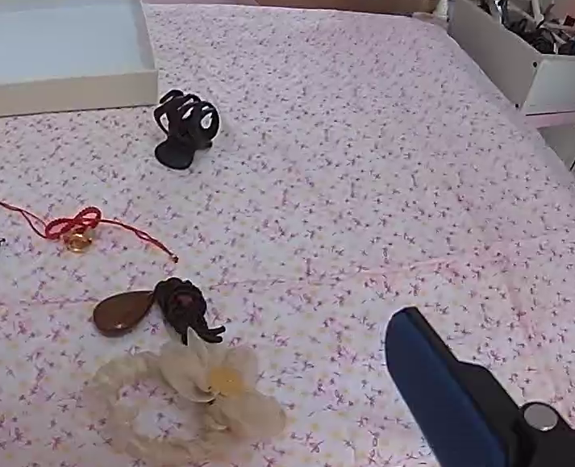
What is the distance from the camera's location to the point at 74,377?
23.4 cm

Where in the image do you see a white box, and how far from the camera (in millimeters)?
(539,72), 636 millimeters

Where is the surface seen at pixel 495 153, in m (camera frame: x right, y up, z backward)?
(0.201, 0.068, -0.439)

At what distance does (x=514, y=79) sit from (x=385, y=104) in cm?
34.4

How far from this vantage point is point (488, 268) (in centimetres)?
33.9

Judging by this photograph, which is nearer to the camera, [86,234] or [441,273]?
[86,234]

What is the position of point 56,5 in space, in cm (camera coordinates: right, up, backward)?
(-27.0, 27.3, -50.2)

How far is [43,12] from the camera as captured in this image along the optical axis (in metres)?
0.495

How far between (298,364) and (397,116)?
0.912ft

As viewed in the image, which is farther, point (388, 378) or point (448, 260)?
point (448, 260)

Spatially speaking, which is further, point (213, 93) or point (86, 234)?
point (213, 93)

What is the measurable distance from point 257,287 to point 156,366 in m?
0.085

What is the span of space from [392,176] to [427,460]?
0.731 feet

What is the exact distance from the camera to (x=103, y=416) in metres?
0.223

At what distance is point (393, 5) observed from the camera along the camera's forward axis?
736 mm

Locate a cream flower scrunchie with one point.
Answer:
(192, 402)

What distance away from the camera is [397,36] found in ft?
1.889

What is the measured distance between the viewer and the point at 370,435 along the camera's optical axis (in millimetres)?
243

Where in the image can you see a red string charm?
[78, 234]

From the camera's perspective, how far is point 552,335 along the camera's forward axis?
30.6 centimetres

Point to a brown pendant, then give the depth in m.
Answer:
(122, 308), 0.261 m
